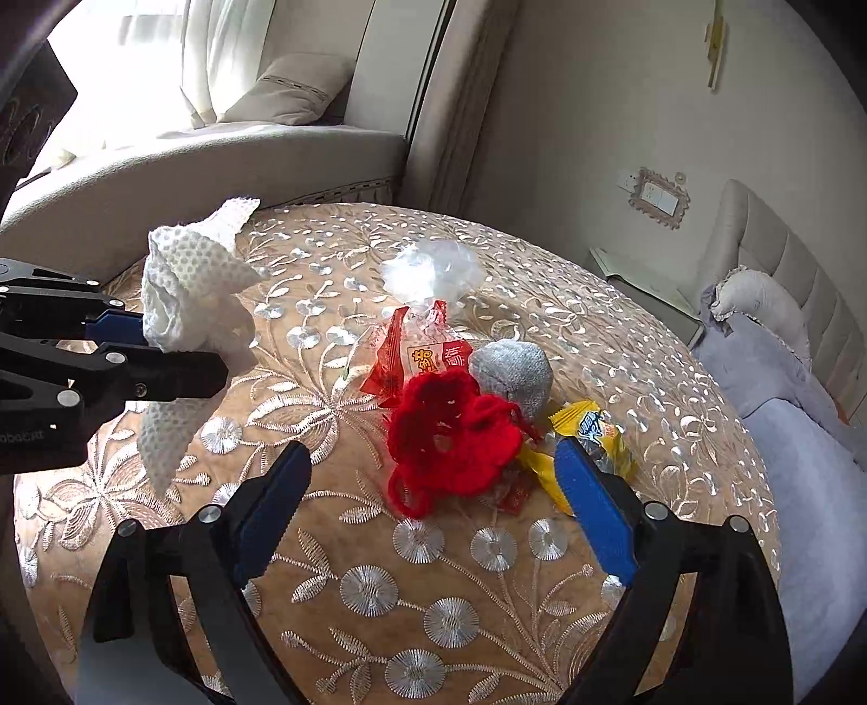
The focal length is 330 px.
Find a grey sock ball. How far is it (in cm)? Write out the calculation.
Position in the image: (512, 377)
Edge pixels: (478, 348), (550, 393)
Apparent size = √((550 - 478)² + (393 - 348)²) = 85 px
Actual size ≈ 5.3 cm
Depth = focal length · actual size / apparent size = 330 · 5.3 / 85 = 20.6 cm
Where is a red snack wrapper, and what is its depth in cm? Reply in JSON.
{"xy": [418, 358], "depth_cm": 19.0}
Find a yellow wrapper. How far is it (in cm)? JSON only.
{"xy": [596, 434], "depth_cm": 16.5}
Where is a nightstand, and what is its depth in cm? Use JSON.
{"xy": [640, 277], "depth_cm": 106.5}
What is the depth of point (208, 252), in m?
0.099
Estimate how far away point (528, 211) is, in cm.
126.7
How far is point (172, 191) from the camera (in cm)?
27.2
